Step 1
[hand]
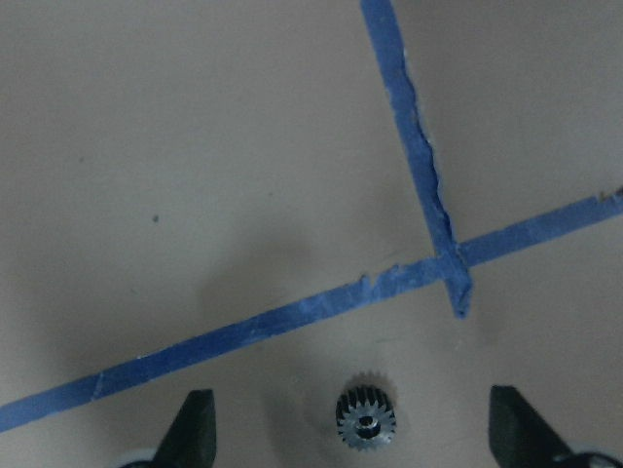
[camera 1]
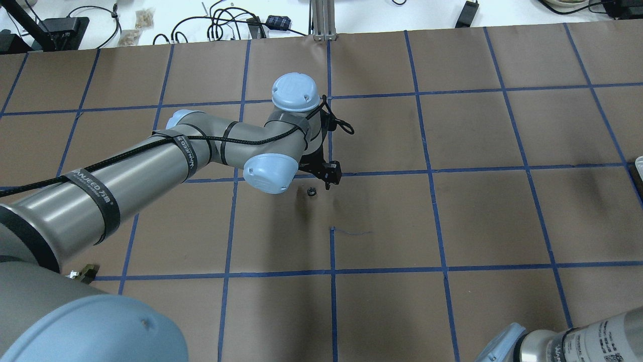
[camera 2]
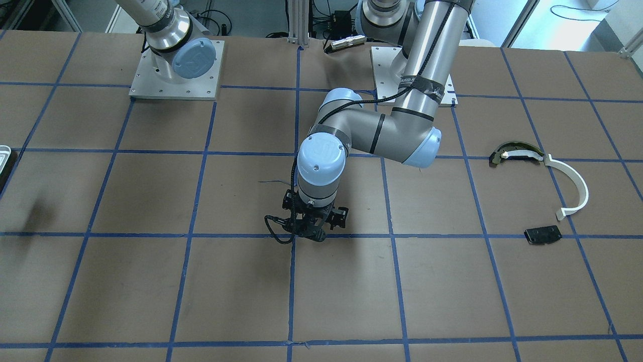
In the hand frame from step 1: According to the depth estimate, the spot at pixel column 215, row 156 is 15.5cm from the camera.
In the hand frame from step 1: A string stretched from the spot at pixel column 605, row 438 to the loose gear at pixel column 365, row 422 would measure 10.0cm.
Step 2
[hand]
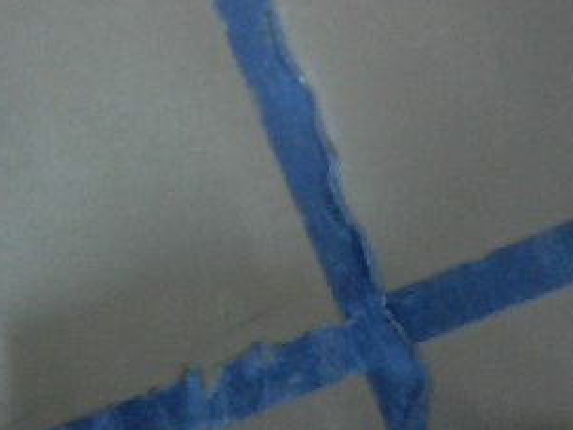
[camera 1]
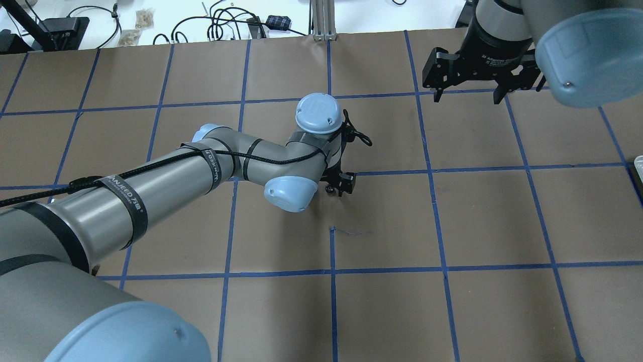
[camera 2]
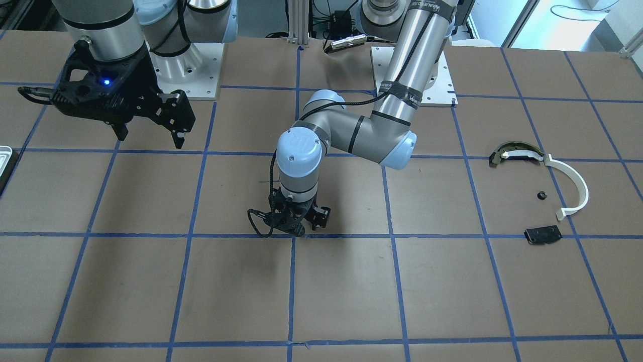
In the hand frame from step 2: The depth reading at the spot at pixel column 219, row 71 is 14.1cm.
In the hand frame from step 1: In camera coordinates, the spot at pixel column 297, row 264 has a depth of 16.4cm.
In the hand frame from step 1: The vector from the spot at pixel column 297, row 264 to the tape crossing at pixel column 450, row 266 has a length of 5.6cm.
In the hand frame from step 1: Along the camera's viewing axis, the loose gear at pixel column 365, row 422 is 17.0cm out.
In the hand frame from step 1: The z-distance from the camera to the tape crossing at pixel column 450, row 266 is 16.5cm.
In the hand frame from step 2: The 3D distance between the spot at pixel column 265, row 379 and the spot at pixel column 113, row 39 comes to 6.2cm.
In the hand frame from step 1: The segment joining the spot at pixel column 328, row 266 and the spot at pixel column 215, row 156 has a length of 5.6cm.
